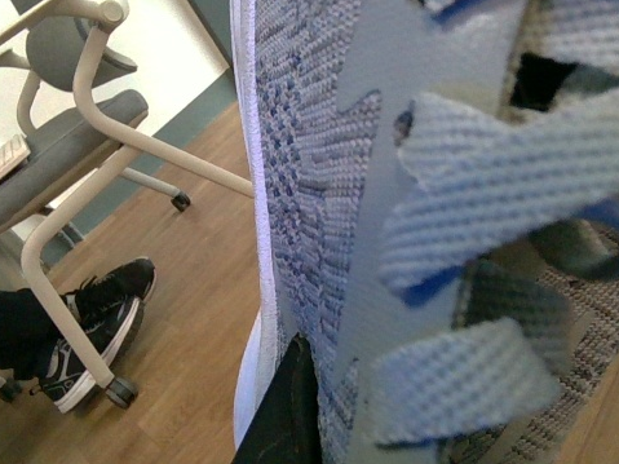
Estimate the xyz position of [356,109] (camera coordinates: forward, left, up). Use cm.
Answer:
(6.8, -0.6, 1.6)

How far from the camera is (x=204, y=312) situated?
3.778ft

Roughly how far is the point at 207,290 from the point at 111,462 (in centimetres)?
44.6

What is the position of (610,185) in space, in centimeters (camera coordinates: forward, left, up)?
(4.6, -2.6, 0.4)

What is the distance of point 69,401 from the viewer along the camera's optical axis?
979 millimetres

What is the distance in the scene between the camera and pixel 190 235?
1.530m

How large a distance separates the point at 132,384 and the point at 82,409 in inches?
6.72

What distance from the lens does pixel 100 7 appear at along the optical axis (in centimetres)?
76.4

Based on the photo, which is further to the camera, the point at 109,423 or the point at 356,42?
the point at 109,423

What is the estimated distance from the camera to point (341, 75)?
0.071 metres

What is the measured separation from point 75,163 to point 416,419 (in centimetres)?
91.1

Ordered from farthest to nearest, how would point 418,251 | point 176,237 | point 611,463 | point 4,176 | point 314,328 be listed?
point 176,237
point 4,176
point 611,463
point 314,328
point 418,251

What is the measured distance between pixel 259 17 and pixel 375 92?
42 millimetres

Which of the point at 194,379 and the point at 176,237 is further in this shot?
the point at 176,237

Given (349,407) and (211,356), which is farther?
(211,356)

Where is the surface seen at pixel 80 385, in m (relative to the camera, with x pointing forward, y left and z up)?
(0.981, 0.453, -0.304)

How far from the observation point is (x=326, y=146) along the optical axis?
2.92 inches

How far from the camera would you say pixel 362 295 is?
0.212 ft

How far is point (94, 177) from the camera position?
871mm

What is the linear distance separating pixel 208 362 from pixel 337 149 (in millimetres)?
982

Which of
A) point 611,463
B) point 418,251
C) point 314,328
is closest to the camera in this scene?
point 418,251

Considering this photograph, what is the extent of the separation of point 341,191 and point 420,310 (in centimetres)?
2.0

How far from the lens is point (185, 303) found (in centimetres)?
122.5
